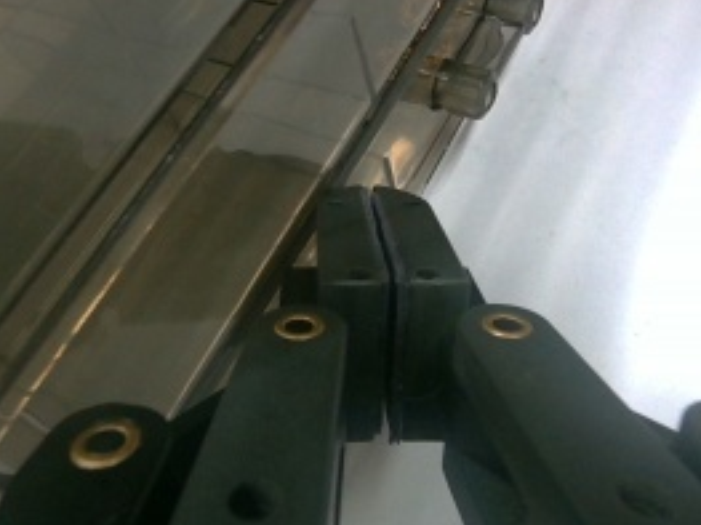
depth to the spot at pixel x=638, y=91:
13.5 centimetres
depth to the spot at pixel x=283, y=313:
7.3 centimetres
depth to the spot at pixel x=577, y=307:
11.6 centimetres
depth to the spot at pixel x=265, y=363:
6.4 centimetres
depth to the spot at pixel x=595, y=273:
11.8 centimetres
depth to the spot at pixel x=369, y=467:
11.0 centimetres
